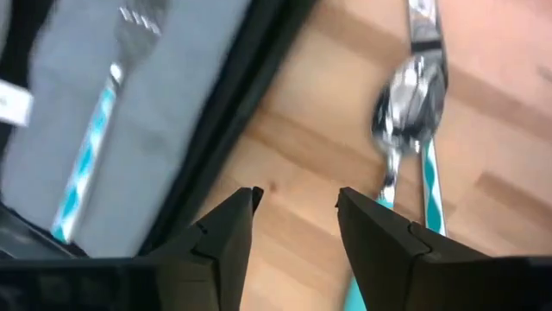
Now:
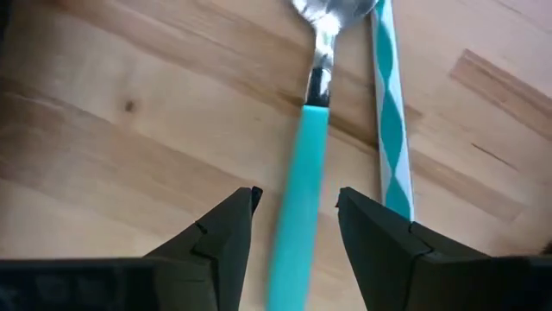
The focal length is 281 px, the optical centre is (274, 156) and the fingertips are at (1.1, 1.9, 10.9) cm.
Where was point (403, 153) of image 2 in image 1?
[441, 233]
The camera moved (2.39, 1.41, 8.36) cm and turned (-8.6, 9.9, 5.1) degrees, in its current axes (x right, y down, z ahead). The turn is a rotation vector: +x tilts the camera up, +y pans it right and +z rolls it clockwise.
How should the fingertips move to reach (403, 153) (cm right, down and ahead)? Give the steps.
Same point in image 1: (441, 233)
Lens distortion: small, but the shift is too small to rely on once the turn is undone
Estimated depth ≈ 11.5 cm
Right of the camera = (x − centre x) × depth / focal length = (403 − 274) × 11.5 / 281 = 5.3 cm
Down from the camera = (y − centre y) × depth / focal length = (153 − 156) × 11.5 / 281 = -0.1 cm
Offset = (right, down, depth) − fingertips = (5.3, -0.1, 11.5) − (1.1, 1.9, 10.9) = (4.2, -2.0, 0.6) cm
Between the fingers? maybe
